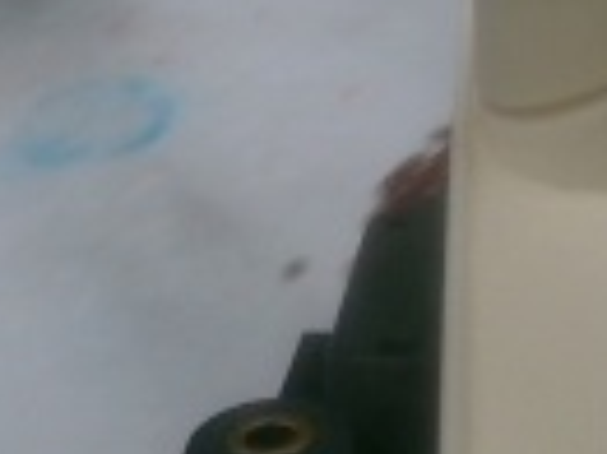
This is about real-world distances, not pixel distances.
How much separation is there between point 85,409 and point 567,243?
0.204 m

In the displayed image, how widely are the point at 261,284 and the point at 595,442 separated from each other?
0.222 metres

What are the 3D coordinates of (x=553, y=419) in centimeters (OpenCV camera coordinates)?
(1.9, 1.5, 7.4)

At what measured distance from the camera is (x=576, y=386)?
7.6cm

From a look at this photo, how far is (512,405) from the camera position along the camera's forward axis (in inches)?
2.98

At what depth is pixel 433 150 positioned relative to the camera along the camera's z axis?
319 mm

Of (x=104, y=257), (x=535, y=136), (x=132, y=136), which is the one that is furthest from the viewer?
(x=132, y=136)

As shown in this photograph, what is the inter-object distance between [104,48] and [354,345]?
317 mm

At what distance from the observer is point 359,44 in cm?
36.6

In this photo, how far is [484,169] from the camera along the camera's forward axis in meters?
0.099

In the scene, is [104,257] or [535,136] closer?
[535,136]

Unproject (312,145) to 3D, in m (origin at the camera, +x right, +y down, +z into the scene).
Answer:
(0.005, -0.026, 0.330)

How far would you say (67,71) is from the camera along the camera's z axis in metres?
0.377

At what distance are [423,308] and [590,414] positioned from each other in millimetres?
20

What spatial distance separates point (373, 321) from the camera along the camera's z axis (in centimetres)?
8.7

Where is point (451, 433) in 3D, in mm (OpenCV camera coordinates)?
(11, 15, 74)

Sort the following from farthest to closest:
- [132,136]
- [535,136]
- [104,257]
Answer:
[132,136], [104,257], [535,136]

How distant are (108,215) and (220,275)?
0.150ft

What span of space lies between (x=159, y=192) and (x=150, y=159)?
0.016 metres

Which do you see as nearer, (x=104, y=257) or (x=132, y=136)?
(x=104, y=257)

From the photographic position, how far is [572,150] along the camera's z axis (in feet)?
0.308

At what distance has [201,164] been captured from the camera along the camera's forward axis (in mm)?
332
